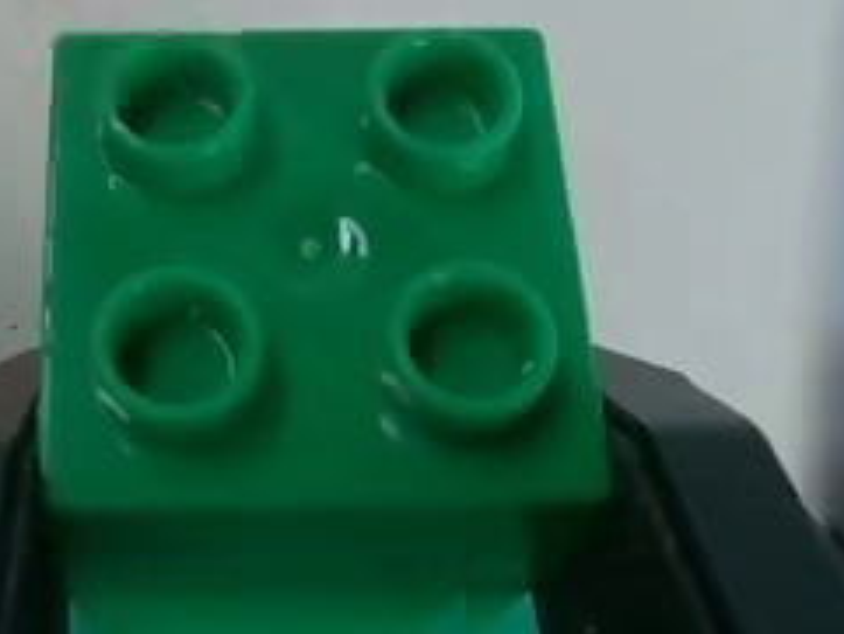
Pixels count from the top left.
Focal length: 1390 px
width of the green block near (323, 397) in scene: 3 cm
